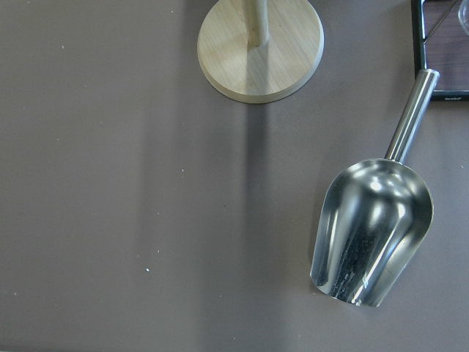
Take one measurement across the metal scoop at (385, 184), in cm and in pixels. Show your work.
Physical span ≈ 8.2 cm
Endpoints: (351, 166), (432, 209)
Apparent span = √((432 - 351)² + (209 - 166)²) = 92 px
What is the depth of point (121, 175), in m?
0.408
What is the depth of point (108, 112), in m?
0.426
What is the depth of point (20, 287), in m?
0.401
